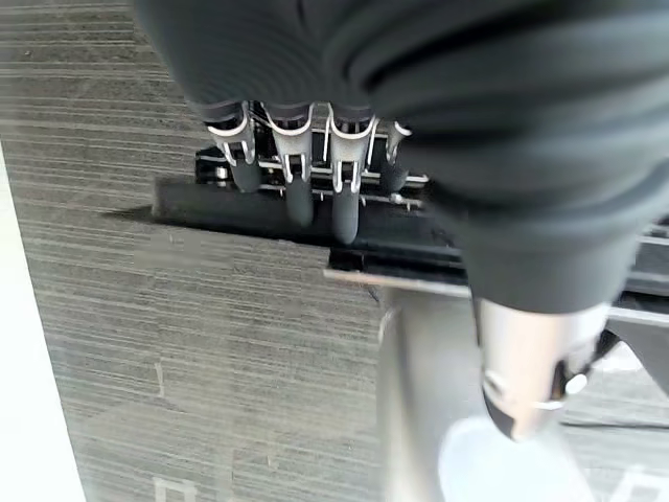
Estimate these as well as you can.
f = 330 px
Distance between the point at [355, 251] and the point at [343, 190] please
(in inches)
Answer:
1.1 inches or so.
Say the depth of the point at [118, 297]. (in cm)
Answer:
Around 88.1 centimetres.
